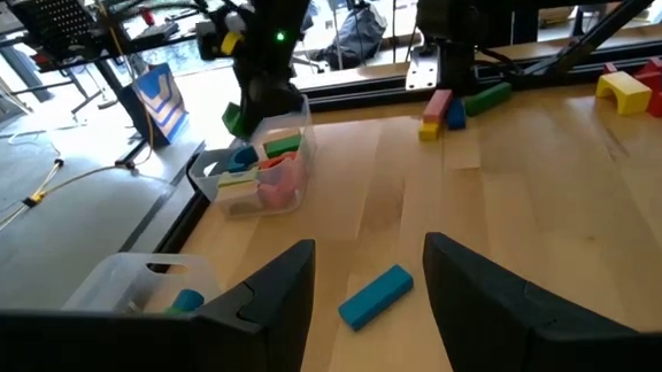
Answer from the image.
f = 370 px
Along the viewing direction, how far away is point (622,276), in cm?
32.7 centimetres
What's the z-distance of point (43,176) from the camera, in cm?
286.4 centimetres
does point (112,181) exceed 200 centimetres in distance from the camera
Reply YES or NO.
YES
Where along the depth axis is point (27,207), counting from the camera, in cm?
252.6 centimetres
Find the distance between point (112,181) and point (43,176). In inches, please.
33.0 inches
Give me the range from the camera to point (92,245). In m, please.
2.012 metres
